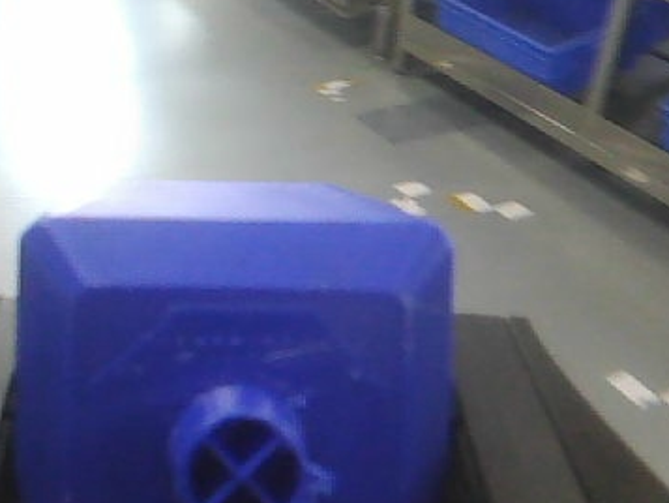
Prompt: how far away is the spot at 192,419 from the camera in this shot
Response: I'd estimate 0.09 m.

Prompt: how far away is the spot at 609,353 from the camera in this shot
Response: I'd estimate 1.71 m.

Prompt: how far away is the spot at 621,280 from the camera in this shot
Response: I'd estimate 1.88 m.

Prompt: how far away is the spot at 606,291 from the camera in this shot
Response: I'd estimate 1.85 m.

Prompt: how far away is the spot at 465,21 from the camera in this shot
Response: I'd estimate 2.27 m.

Prompt: how far away is the spot at 535,66 from the camera in this shot
Response: I'd estimate 2.14 m.

Prompt: Compute the depth of the spot at 527,490 in camera coordinates.
Response: Roughly 0.09 m from the viewpoint.

